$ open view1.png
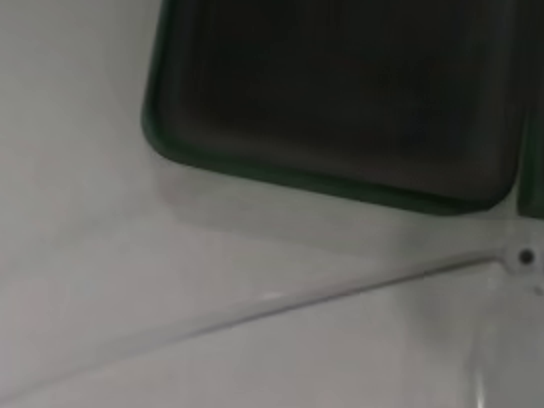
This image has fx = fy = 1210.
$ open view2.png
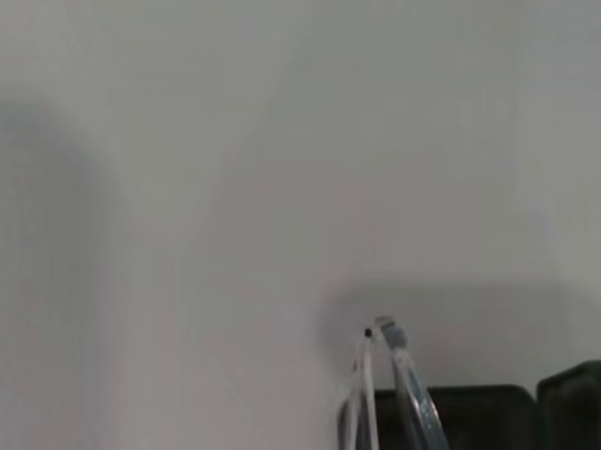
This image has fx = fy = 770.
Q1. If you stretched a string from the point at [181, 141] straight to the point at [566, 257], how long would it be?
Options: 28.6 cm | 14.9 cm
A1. 14.9 cm

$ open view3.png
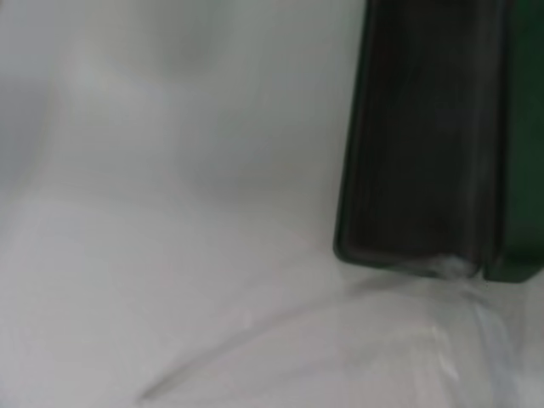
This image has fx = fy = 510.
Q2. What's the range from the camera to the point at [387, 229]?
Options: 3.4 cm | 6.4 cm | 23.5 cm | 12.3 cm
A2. 23.5 cm

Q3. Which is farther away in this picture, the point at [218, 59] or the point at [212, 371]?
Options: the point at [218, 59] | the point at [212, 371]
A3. the point at [218, 59]

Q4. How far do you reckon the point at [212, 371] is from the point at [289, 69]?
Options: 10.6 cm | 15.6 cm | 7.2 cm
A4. 15.6 cm

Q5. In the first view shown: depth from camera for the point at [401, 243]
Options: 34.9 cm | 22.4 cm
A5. 22.4 cm

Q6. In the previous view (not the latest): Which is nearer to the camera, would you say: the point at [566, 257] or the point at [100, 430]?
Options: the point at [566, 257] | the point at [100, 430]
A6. the point at [100, 430]

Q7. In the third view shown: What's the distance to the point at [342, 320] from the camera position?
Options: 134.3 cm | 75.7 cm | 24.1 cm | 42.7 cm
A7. 24.1 cm

